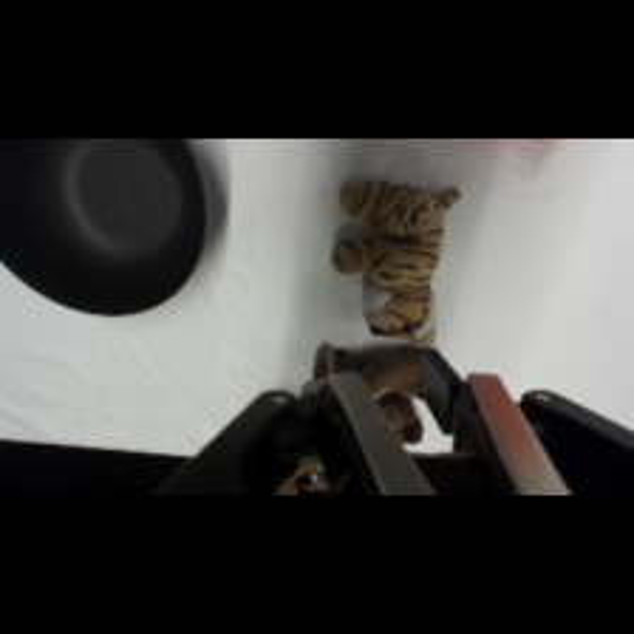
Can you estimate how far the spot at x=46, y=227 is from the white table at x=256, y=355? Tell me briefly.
About 212mm, straight-line.
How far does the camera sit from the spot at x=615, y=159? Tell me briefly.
Roughly 284mm.
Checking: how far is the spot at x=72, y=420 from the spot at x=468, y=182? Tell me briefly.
Approximately 481mm.
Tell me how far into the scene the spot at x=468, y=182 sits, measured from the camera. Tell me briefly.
Roughly 292mm from the viewpoint.
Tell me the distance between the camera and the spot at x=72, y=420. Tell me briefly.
Around 391mm.
